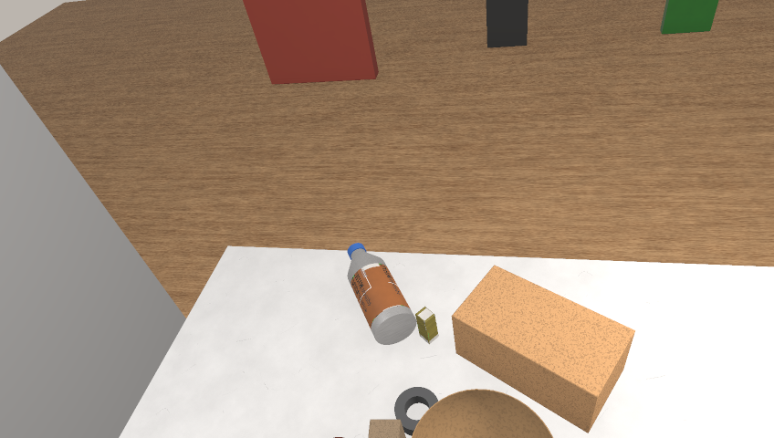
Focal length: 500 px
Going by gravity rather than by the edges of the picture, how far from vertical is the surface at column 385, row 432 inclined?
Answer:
90°
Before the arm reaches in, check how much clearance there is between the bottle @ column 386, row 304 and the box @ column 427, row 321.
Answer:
4mm
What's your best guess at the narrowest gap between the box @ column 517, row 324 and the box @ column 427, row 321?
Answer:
37mm
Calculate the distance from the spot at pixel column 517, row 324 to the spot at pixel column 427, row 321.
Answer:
129mm
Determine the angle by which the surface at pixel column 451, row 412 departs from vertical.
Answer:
20°
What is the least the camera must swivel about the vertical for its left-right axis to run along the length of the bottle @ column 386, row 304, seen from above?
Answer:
68°
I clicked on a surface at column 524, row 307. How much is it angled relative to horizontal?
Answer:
0°
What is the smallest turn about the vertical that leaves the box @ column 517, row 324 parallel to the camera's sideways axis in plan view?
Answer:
40°
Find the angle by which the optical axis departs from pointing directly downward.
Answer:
48°
